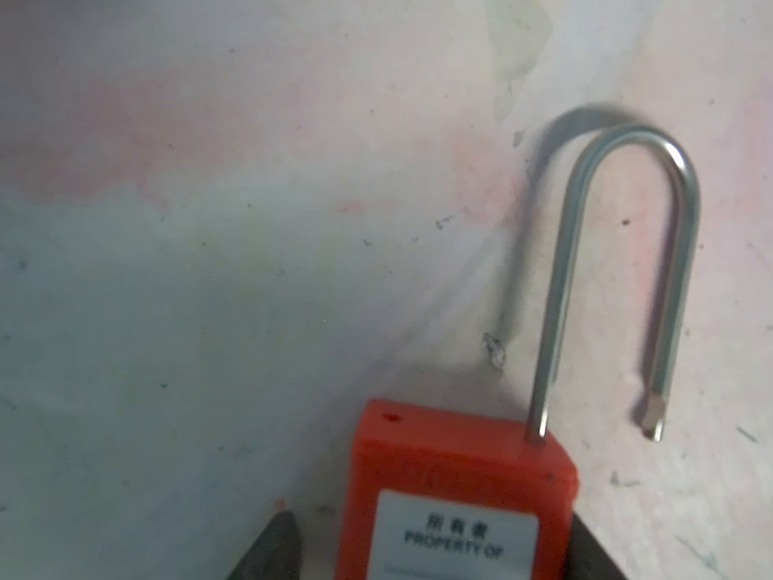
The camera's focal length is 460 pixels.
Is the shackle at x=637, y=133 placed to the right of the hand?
yes
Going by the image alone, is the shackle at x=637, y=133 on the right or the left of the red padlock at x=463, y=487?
right
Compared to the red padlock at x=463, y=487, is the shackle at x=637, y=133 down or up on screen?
up
